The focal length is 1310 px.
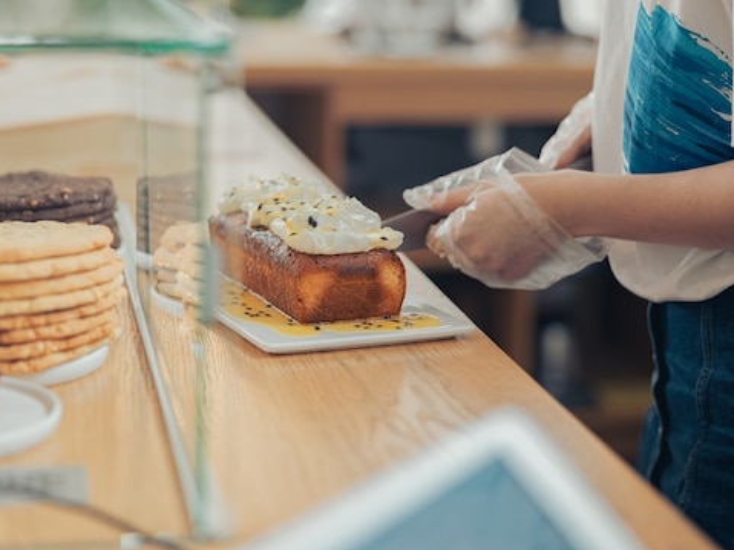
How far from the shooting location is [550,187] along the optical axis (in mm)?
1304

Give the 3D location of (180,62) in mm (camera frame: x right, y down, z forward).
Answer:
(-135, -153, 942)

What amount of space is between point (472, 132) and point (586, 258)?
7.53 ft

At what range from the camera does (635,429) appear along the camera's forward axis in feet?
11.4

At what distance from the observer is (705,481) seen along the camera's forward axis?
1435mm

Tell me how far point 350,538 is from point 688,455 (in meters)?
0.93

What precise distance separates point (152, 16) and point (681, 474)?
2.76ft

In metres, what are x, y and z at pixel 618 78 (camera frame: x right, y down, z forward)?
(0.29, -0.23, 1.51)

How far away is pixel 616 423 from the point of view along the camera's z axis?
3.49 metres

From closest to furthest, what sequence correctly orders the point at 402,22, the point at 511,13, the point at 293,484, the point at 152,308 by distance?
the point at 293,484
the point at 152,308
the point at 402,22
the point at 511,13

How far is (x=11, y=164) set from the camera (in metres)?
1.45

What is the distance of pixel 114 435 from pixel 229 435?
0.29 ft

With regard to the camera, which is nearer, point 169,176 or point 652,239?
point 169,176

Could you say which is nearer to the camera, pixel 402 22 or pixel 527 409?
pixel 527 409

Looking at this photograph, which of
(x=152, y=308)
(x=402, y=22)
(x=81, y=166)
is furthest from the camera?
(x=402, y=22)

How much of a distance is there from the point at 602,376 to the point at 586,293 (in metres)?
0.25

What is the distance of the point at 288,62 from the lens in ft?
10.6

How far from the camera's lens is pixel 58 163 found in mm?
1473

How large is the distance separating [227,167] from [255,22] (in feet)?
7.35

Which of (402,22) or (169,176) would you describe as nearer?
(169,176)

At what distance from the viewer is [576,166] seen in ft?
5.37

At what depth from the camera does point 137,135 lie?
1341mm

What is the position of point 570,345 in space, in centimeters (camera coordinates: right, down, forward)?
(56, 20, 363)
